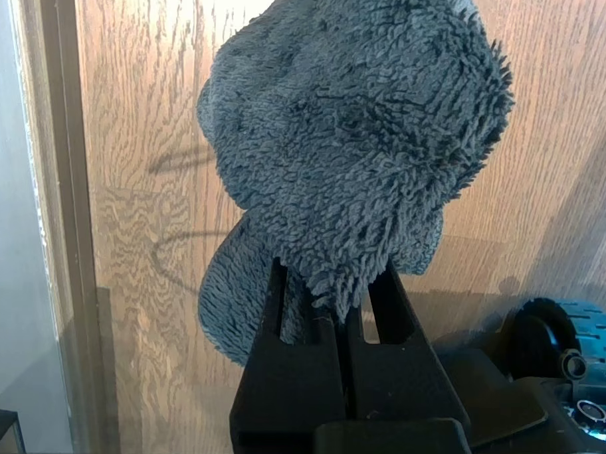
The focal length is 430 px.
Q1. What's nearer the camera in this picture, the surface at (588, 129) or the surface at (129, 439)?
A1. The surface at (588, 129)

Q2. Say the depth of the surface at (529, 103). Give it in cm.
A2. 46.2 cm

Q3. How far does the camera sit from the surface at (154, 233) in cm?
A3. 51.9 cm

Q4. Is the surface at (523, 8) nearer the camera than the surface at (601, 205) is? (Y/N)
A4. Y

